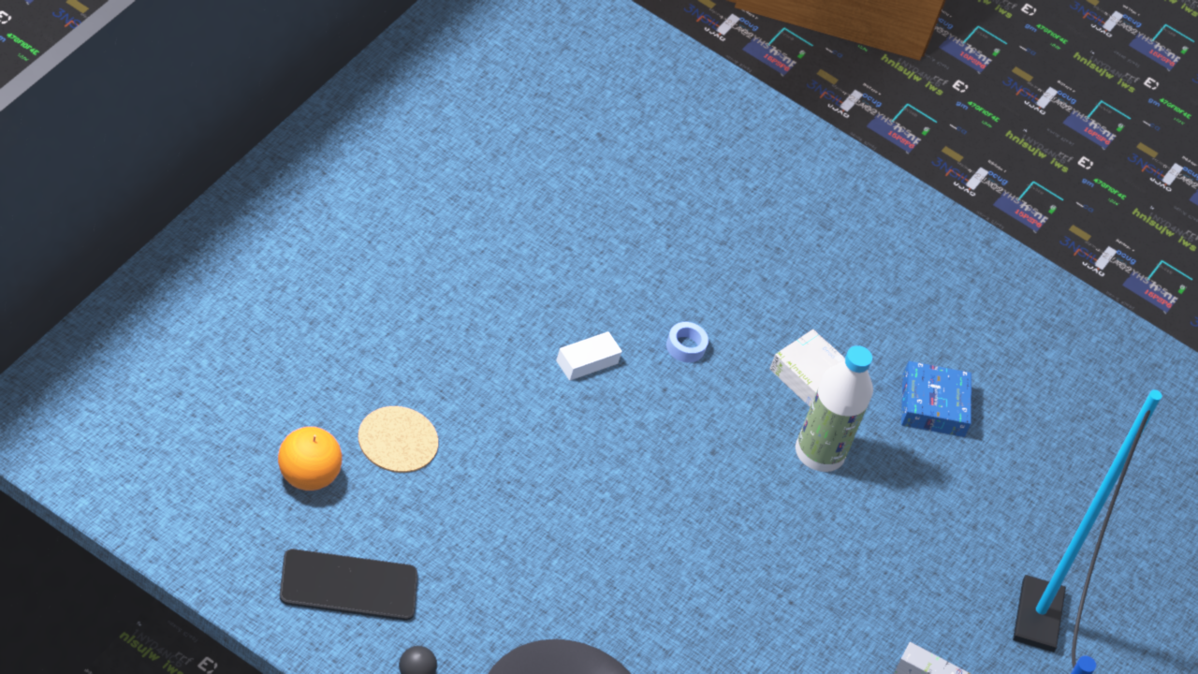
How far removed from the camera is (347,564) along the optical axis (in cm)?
372.5

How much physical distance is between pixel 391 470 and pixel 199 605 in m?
0.298

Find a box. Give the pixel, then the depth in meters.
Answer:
(805, 364), 4.012 meters

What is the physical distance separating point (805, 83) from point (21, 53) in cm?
133.9

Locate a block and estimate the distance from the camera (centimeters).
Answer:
(589, 356), 396.4 centimeters

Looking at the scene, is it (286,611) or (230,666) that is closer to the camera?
(286,611)

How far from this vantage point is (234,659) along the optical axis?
4.743 meters

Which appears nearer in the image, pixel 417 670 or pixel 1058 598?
pixel 417 670

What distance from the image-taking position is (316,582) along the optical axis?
370.2 cm

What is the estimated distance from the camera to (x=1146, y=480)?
4.044 metres

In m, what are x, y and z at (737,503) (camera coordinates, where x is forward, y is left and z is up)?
(3.899, -0.165, -0.197)

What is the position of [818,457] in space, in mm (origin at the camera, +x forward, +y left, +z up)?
(3934, -262, -144)

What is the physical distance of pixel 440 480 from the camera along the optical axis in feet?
12.581

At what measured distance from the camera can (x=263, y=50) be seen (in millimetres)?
3944

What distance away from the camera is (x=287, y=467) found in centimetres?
374.9

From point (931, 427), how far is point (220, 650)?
1247 mm

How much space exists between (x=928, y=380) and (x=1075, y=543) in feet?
1.192

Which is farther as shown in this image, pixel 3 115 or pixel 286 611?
pixel 286 611

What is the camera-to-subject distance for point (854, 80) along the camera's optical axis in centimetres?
572.4
